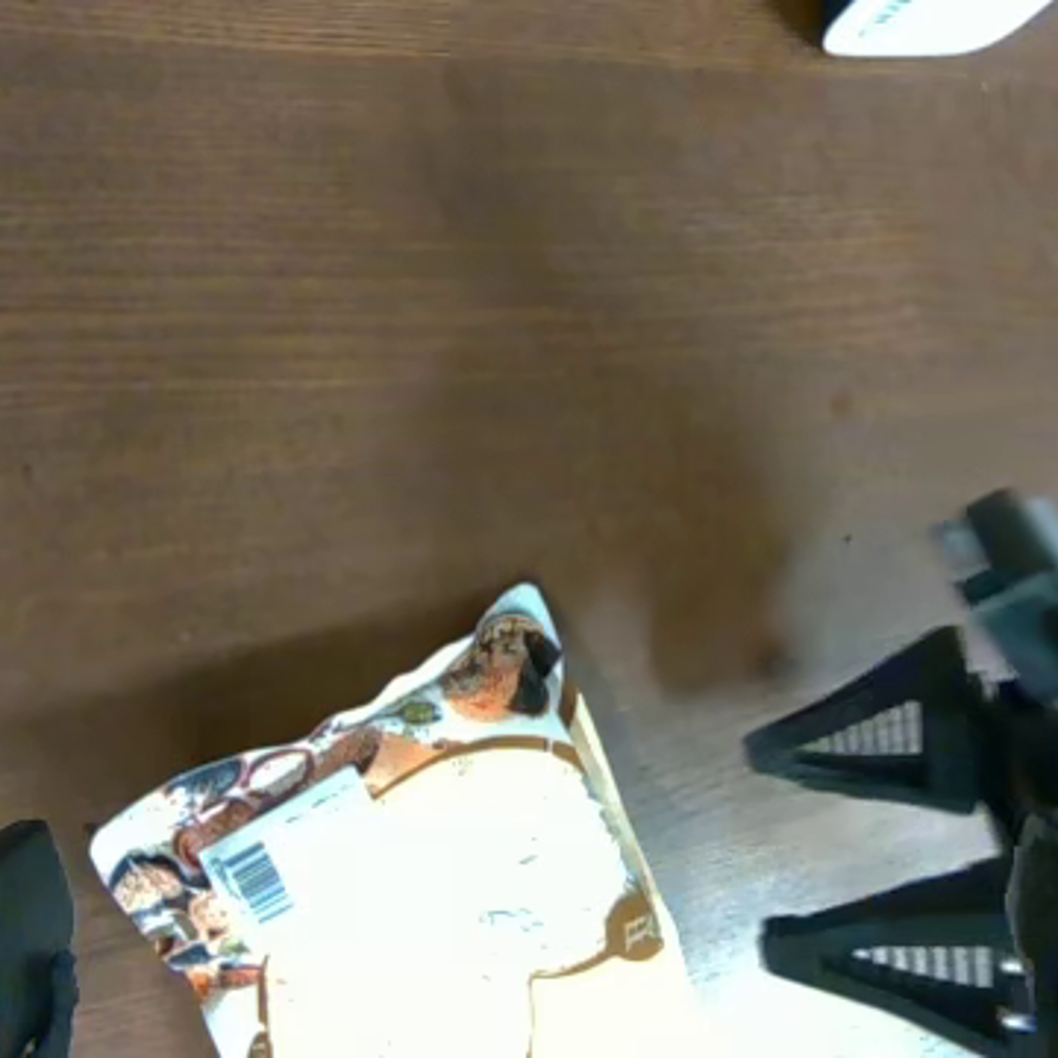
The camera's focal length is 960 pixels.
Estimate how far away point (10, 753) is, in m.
0.275
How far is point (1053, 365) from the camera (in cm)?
41.0
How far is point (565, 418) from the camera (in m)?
0.332
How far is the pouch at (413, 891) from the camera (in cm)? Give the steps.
Real size ≈ 14.3 cm
Opposite edges: (185, 980), (621, 811)
Size in pixels = √((621 - 185)² + (980 - 811)²) = 468 px
Depth = focal length · real size / size in pixels = 960 · 14.3 / 468 = 29.3 cm
